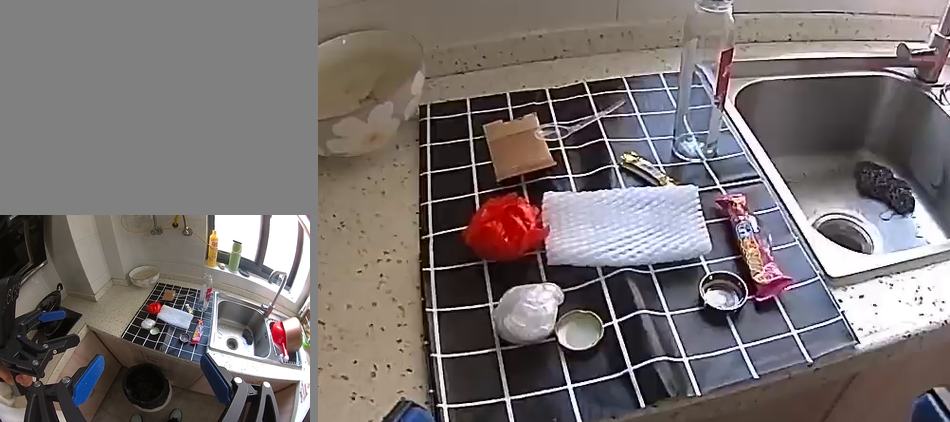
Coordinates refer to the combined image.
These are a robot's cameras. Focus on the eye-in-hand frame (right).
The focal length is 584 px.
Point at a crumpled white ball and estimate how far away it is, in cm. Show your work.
Position in the image: (526, 311)
Endpoints: (525, 285), (531, 344)
Apparent size = sqrt((531 - 525)^2 + (344 - 285)^2) = 59 px
Real size: about 4.9 cm
Depth = focal length * real size / apparent size = 584 * 4.9 / 59 = 48.5 cm
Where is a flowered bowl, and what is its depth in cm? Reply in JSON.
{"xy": [347, 92], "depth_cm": 62.6}
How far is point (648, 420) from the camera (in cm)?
46.0
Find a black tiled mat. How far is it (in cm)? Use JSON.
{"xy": [534, 368], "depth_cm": 46.4}
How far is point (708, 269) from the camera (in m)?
0.553
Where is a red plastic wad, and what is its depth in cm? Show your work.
Position in the image: (505, 226)
Endpoints: (463, 240), (542, 216)
Apparent size = sqrt((542 - 463)^2 + (240 - 216)^2) = 83 px
Real size: about 7.6 cm
Depth = focal length * real size / apparent size = 584 * 7.6 / 83 = 53.5 cm
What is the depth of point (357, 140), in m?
0.565
